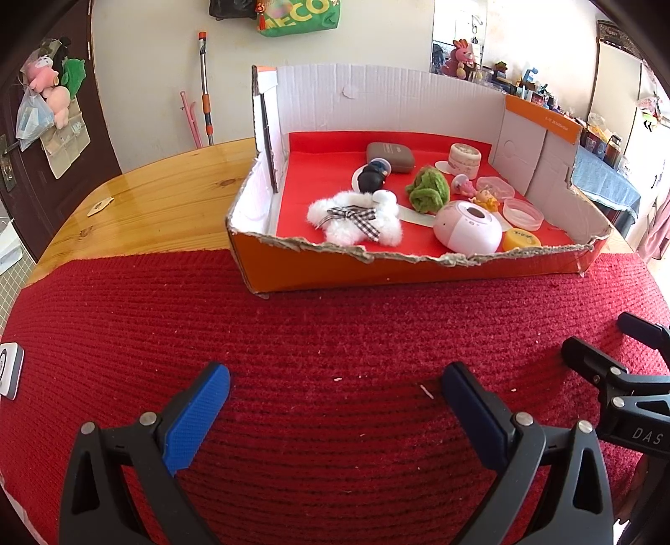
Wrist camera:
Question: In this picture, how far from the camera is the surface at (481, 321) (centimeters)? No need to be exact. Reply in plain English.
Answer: The surface at (481, 321) is at a depth of 13 centimeters.

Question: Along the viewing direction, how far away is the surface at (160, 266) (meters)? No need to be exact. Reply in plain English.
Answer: Looking through the camera, the surface at (160, 266) is about 0.16 meters away.

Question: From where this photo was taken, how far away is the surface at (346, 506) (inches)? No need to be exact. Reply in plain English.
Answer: Relative to the camera, the surface at (346, 506) sits at a depth of 3 inches.

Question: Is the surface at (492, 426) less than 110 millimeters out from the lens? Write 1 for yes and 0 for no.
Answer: 1

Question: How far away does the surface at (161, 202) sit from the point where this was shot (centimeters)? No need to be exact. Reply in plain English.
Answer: The surface at (161, 202) has a depth from the camera of 23 centimeters.

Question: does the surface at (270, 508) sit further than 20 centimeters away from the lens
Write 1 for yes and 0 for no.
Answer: 0

